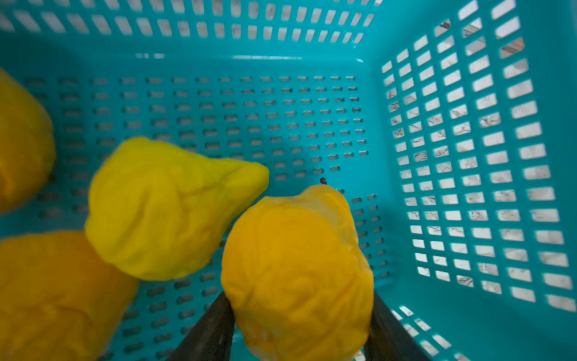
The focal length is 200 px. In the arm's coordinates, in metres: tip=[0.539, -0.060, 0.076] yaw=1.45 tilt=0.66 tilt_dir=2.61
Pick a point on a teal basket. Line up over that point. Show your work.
Teal basket: at (413, 100)
Going straight down, the gripper lands at: (268, 267)
Offset right in the picture ≈ 0.107 m
Offset up in the picture ≈ 0.119 m
Picture right, in the arm's axes = (cos(yaw), sin(yaw)) = (cos(1.45), sin(1.45)) = (0.121, 0.993)
Picture up, in the arm's axes = (-sin(yaw), cos(yaw)) = (-0.993, 0.121)
Move = offset right × picture right + offset up × picture up = 0.107 × (0.121, 0.993) + 0.119 × (-0.993, 0.121) = (-0.105, 0.121) m
Target = tip + move = (0.539, -0.060) + (-0.105, 0.121) = (0.434, 0.061) m
Length of the move = √((-0.105)² + 0.121²) = 0.160 m
Lined up already (within 0.02 m)? 0.160 ≥ 0.02, so no
